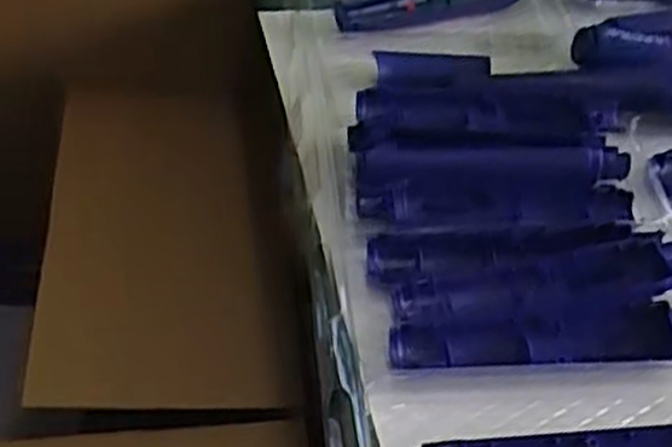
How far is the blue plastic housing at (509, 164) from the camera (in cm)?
56.6
